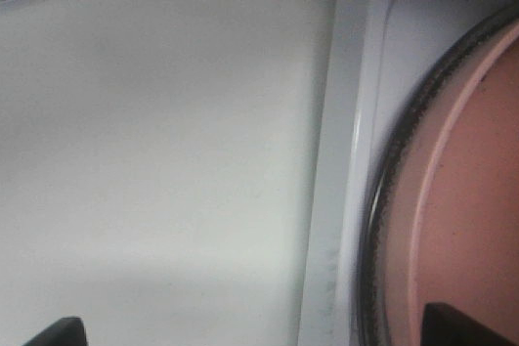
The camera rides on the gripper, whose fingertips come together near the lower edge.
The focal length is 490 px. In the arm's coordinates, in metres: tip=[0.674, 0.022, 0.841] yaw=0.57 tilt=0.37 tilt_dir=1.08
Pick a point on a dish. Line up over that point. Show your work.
Dish: at (468, 195)
Spot straight below the gripper: (171, 250)
Gap right in the image ~ 0.107 m
Gap up in the image ~ 0.026 m
Image right, in the arm's axes = (cos(yaw), sin(yaw)) = (cos(0.57), sin(0.57)) = (0.842, 0.540)
Image up, in the arm's axes = (-sin(yaw), cos(yaw)) = (-0.540, 0.842)
Move = gap right * image right + gap up * image up = 0.107 * (0.842, 0.540) + 0.026 * (-0.540, 0.842) = (0.076, 0.080) m
Goal = tip + move = (0.674, 0.022) + (0.076, 0.080) = (0.750, 0.102) m
Length of the move = sqrt(0.076**2 + 0.080**2) = 0.110 m
Already lined up (within 0.02 m)? 0.110 >= 0.02, so no
